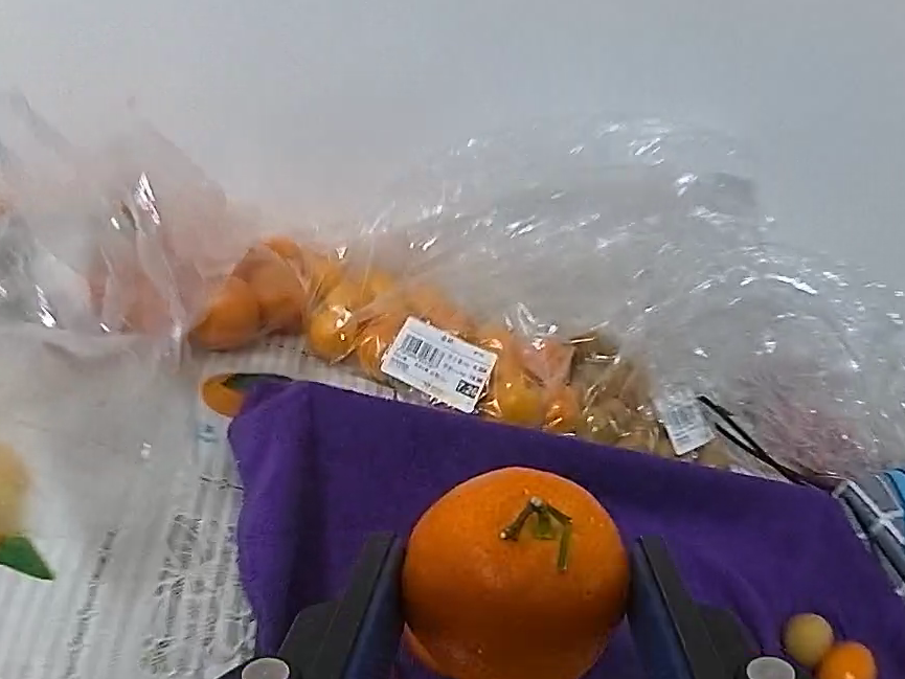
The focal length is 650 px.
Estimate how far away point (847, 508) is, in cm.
37.1
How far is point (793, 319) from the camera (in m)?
0.47
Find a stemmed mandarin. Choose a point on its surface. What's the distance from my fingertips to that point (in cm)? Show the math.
Where the fingertips would meet: pixel (515, 555), depth ≈ 13.1 cm
Stemmed mandarin: pixel (514, 578), depth ≈ 10.0 cm
Forward = object depth - fingertip depth = 10.0 - 13.1 = -3.1 cm
Right of the fingertips ≈ 0.0 cm
Down from the fingertips ≈ -0.4 cm
Distance = sqrt(forward^2 + right^2 + down^2) = sqrt((-3.1)^2 + 0.0^2 + (-0.4)^2) = 3.1 cm
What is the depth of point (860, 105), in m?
0.42
